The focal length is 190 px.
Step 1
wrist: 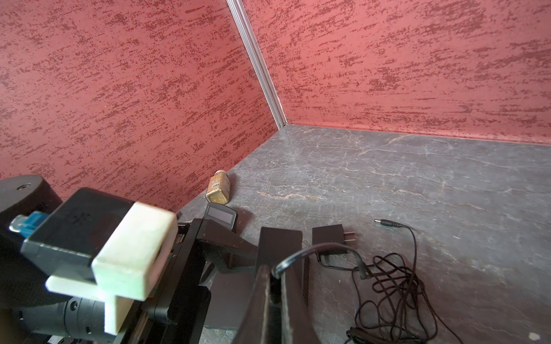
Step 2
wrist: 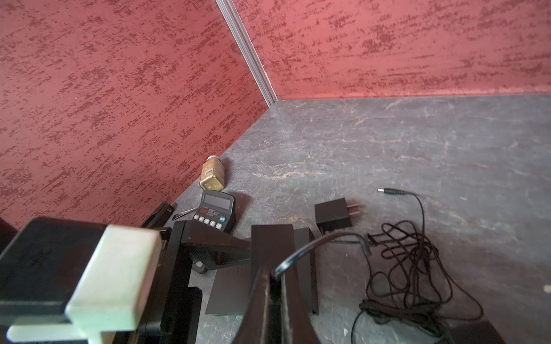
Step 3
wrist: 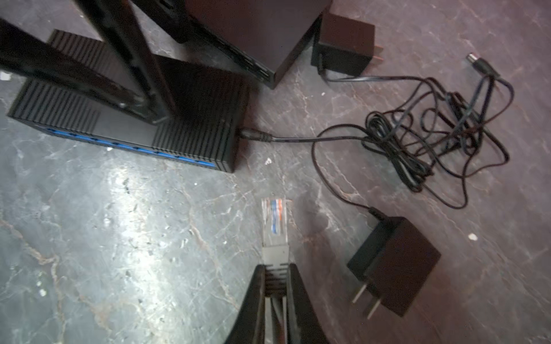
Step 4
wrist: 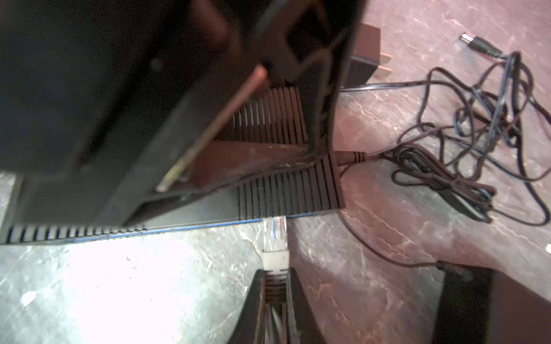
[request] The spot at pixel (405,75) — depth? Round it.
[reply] 16 cm.
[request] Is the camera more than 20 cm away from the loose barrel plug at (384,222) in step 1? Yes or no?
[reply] yes
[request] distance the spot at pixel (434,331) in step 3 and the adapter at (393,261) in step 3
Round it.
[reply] Somewhere around 7 cm.
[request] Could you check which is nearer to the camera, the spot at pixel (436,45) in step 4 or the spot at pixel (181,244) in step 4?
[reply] The spot at pixel (181,244) in step 4, by the look of it.
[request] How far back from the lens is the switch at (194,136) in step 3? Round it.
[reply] It's about 13 cm away.
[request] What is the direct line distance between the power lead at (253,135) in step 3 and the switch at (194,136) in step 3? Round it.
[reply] They're about 4 cm apart.
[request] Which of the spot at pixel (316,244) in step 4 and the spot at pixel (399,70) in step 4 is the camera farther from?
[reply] The spot at pixel (399,70) in step 4 is further.
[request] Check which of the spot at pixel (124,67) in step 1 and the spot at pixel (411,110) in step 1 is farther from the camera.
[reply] The spot at pixel (124,67) in step 1, I'd say.
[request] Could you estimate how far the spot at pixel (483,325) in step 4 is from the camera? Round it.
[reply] Close to 9 cm.
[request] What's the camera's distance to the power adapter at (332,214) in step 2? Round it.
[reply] Around 29 cm.
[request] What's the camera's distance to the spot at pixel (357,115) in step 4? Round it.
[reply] Roughly 14 cm.
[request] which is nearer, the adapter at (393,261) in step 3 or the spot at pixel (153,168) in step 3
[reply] The adapter at (393,261) in step 3 is closer.
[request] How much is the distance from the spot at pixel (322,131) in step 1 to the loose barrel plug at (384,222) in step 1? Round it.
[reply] 37 cm or so.
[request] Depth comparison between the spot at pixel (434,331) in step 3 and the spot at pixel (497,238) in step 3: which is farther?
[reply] My answer is the spot at pixel (497,238) in step 3.
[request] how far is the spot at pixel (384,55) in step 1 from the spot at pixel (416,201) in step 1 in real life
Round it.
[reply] Somewhere around 29 cm.
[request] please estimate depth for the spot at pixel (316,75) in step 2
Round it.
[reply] I'd say 59 cm.
